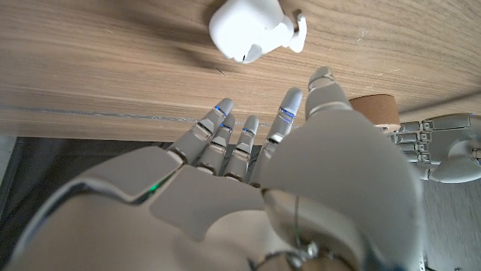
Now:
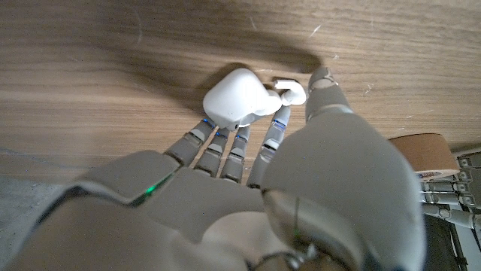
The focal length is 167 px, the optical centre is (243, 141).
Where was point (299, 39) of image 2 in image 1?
out of view
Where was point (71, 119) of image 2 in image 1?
[87, 49]
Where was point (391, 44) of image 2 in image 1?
out of view
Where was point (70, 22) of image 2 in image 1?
out of view
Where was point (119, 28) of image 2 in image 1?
out of view
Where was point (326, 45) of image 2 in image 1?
out of view
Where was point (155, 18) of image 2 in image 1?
out of view
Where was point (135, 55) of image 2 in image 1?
out of view
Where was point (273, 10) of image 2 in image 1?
out of view
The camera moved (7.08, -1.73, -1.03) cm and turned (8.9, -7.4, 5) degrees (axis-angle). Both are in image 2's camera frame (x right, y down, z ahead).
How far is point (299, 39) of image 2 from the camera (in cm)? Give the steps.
In image 1: out of view, so can't triangulate
Depth by eye ≈ 11.0 cm
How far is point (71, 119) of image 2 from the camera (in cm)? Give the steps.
In image 1: (87, 49)
Lens distortion: small, but non-square pixels can throw off triangulation
Depth by eye ≈ 19.5 cm
